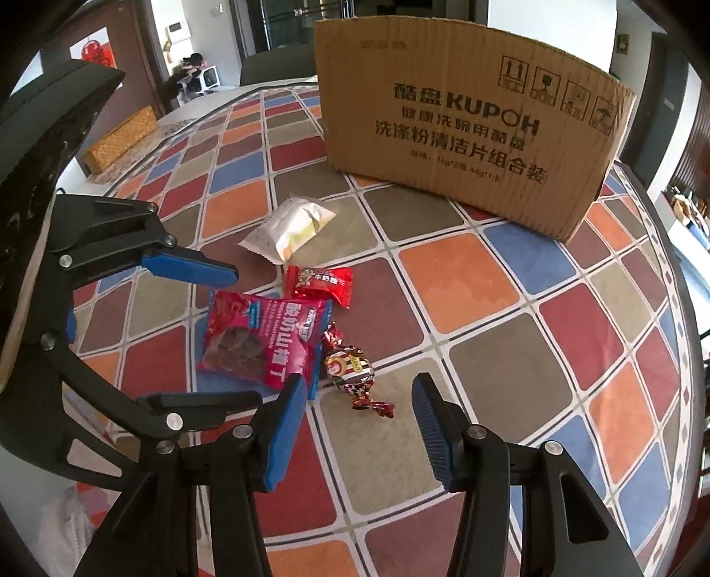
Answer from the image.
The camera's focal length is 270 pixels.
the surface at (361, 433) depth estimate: 12.7 cm
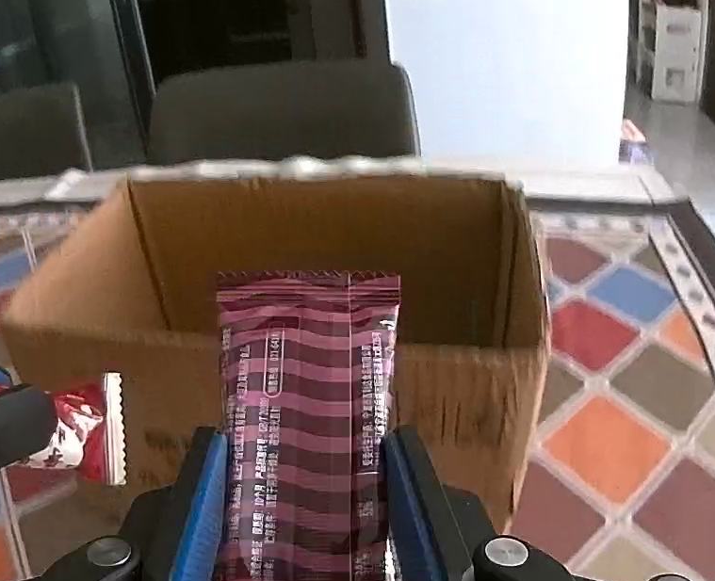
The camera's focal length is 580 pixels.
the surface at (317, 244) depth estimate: 33.7 cm
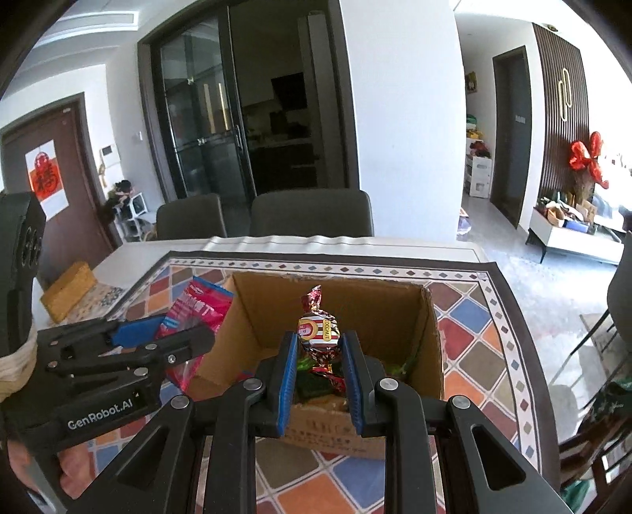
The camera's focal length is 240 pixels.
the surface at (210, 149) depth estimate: 146.7 cm
